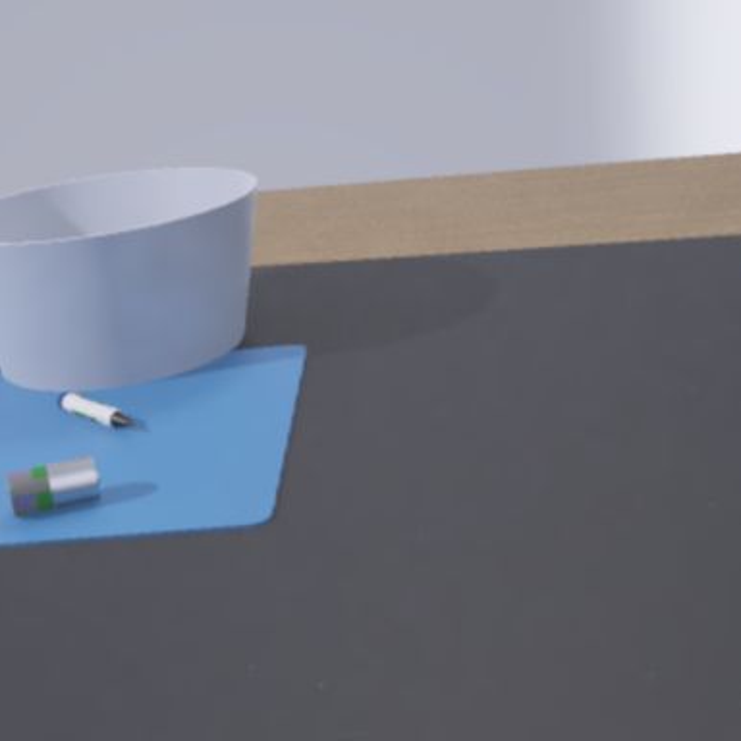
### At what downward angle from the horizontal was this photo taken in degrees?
19

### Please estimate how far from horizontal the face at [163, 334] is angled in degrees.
77

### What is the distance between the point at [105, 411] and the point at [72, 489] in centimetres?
13

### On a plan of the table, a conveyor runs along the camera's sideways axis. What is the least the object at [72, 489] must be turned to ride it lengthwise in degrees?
17

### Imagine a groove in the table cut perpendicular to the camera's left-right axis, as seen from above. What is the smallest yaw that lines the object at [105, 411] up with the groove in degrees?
42

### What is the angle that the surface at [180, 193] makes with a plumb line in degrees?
12

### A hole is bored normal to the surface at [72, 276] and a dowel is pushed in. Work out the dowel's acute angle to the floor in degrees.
12

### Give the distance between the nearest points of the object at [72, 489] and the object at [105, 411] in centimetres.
8

